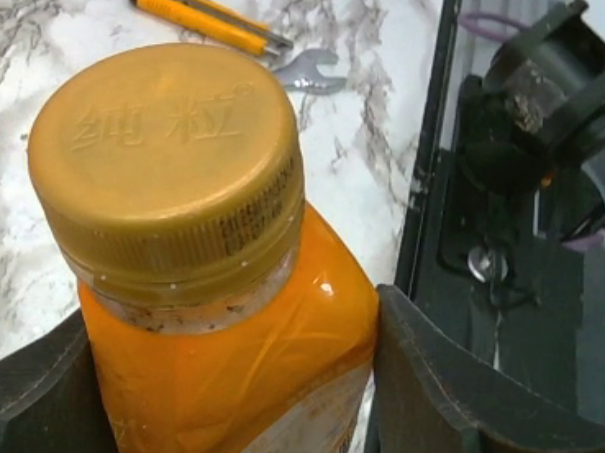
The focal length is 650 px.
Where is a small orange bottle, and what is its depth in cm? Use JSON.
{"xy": [230, 309], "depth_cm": 9.8}
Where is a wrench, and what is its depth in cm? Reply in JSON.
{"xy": [302, 76], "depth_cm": 51.9}
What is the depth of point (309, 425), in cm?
12.1
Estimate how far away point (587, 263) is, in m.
0.493
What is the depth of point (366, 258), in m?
0.451
